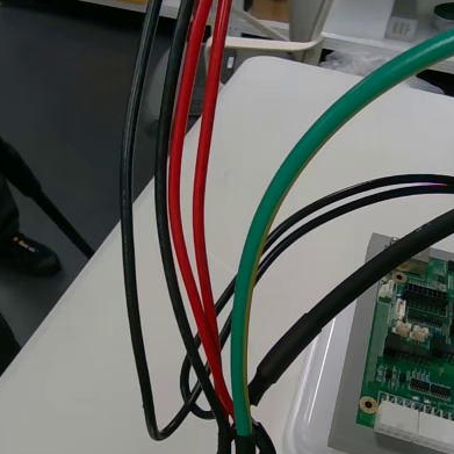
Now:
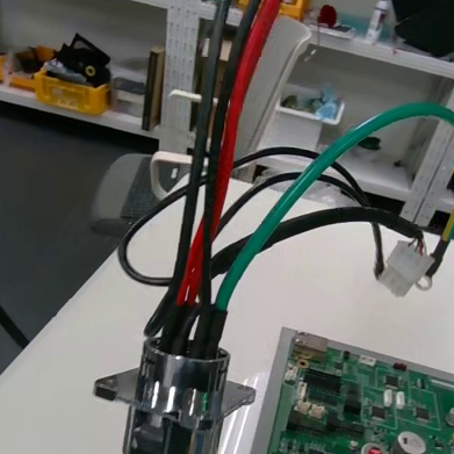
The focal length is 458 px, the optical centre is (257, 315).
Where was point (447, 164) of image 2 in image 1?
out of view
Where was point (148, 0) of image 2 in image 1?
out of view
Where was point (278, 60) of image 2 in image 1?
out of view
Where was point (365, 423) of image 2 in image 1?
out of view
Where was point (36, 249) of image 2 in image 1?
[93, 157]
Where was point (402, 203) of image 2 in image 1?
out of view
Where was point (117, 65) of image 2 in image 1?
out of view
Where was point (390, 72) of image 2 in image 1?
out of view
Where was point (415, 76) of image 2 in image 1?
out of view
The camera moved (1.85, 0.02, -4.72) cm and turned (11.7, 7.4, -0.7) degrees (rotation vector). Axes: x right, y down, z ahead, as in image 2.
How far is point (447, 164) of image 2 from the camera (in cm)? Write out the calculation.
In image 1: out of view, so can't triangulate
Depth ≈ 249.9 cm
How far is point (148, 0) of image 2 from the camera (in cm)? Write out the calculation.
In image 1: out of view, so can't triangulate
Depth ≈ 228.9 cm
